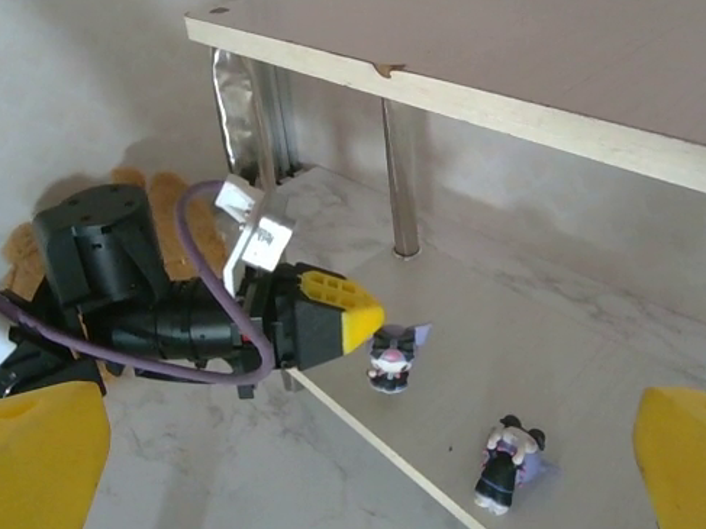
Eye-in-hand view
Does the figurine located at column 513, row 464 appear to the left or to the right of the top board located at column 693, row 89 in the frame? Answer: left
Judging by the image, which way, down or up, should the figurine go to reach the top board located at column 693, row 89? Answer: up
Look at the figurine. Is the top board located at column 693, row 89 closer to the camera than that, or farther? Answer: closer
